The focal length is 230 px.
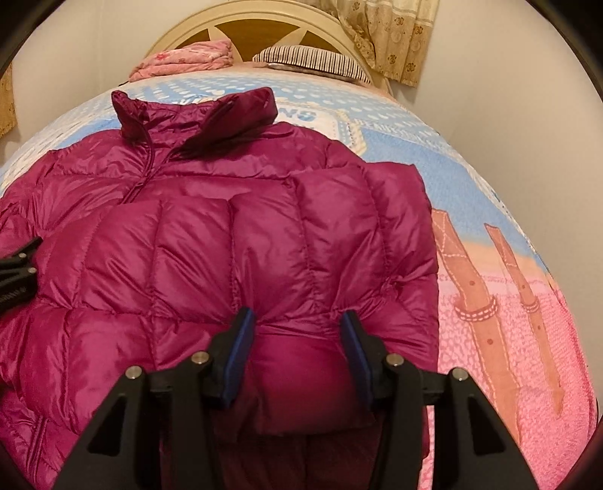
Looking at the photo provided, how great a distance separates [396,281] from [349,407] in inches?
2.75

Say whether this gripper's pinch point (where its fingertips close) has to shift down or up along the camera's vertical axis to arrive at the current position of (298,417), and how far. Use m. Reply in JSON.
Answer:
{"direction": "down", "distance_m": 0.027}

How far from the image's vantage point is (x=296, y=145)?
0.198 metres

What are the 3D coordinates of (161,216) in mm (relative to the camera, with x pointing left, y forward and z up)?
(79, 120, 25)

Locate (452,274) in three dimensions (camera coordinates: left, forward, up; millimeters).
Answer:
(-135, 164, -15)

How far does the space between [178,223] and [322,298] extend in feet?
0.289

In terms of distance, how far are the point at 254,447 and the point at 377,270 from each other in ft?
0.344

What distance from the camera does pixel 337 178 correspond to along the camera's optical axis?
150 mm

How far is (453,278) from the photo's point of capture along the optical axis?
16.2 cm

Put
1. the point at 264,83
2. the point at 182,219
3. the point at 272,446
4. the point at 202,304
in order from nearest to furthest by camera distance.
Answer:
the point at 272,446, the point at 202,304, the point at 182,219, the point at 264,83

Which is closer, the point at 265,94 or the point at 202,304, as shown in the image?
the point at 202,304

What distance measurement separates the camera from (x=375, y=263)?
0.121 meters

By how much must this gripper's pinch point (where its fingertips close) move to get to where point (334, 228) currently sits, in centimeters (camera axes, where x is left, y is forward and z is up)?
(-2.2, 0.2, 5.3)

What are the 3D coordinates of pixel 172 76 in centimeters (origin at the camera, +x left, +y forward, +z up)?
(54.2, 68.2, 80.7)

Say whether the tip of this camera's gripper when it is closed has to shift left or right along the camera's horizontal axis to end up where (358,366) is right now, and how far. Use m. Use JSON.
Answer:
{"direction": "right", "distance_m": 0.022}

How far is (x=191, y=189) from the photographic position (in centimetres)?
15.1

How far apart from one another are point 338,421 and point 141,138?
26.8cm

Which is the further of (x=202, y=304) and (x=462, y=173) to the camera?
(x=462, y=173)

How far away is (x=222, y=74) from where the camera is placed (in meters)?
0.675

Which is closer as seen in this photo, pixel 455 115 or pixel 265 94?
pixel 265 94

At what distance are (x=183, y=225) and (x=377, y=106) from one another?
71.8 centimetres

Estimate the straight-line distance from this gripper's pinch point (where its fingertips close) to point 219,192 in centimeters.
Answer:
10.0

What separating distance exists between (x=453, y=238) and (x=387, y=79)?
157.7cm

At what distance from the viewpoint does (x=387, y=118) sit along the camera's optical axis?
47.7cm

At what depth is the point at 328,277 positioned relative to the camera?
0.114m

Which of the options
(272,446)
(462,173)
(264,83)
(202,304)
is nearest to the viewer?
(272,446)

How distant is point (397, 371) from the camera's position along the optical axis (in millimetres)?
64
